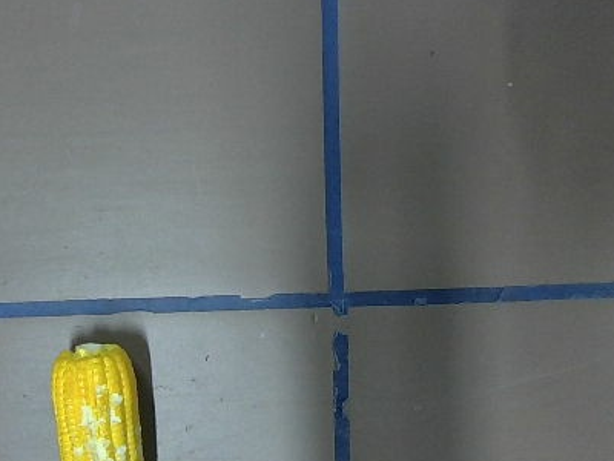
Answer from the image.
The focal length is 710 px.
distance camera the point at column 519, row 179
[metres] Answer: Approximately 0.454 m
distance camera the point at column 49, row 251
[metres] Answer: Approximately 0.442 m
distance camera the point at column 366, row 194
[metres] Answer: Approximately 0.449 m
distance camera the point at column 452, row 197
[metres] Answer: Approximately 0.453 m
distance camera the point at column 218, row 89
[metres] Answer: Approximately 0.436 m
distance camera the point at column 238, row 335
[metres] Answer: Approximately 0.455 m
